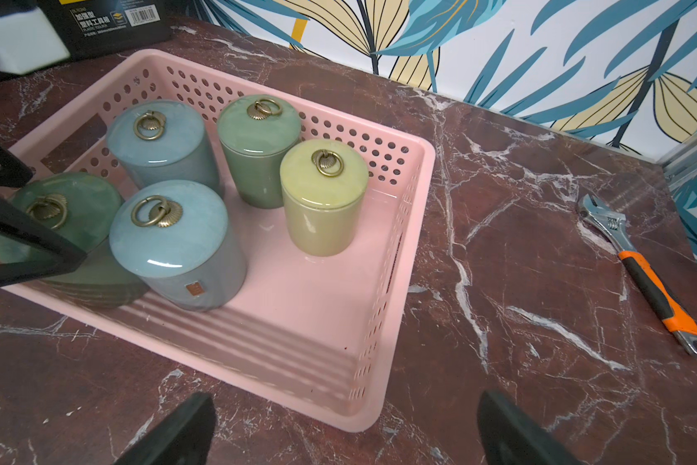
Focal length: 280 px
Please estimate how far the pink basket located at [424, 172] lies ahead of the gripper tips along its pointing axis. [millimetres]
210 millimetres.

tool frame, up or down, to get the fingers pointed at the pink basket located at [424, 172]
Up.

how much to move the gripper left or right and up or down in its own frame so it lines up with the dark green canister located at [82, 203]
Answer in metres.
Left by 0.193 metres / up by 0.023 metres.

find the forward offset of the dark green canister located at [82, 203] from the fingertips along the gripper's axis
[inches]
5.2 inches.

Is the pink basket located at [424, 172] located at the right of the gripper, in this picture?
Yes.

